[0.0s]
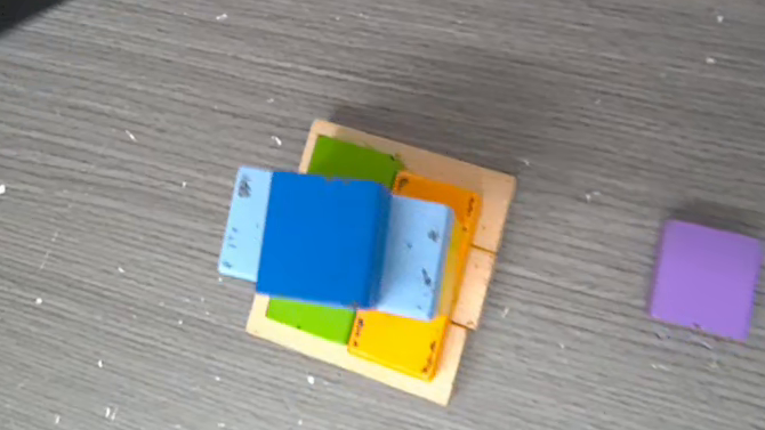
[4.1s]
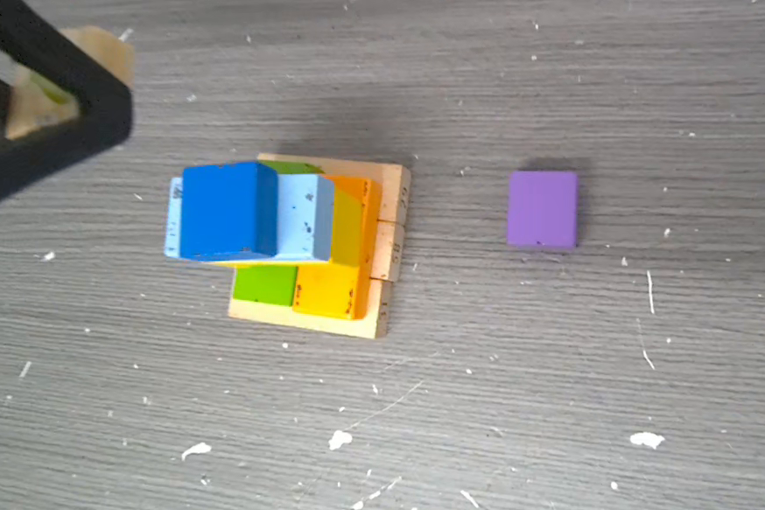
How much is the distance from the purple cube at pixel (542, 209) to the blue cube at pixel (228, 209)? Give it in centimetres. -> 12.3 cm
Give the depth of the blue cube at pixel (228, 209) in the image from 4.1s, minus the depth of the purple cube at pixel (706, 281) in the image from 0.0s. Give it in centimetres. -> -3.9 cm
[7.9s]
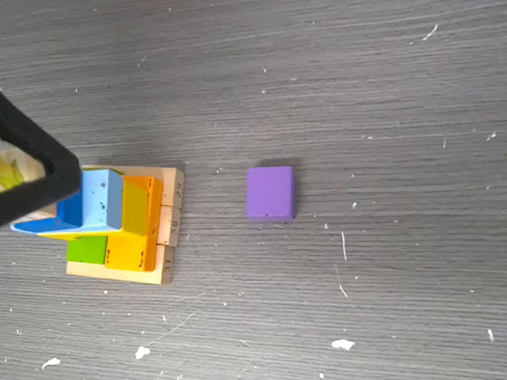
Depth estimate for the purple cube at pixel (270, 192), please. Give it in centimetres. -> 23.4 cm
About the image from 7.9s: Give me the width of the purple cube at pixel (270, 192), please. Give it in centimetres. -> 3.2 cm
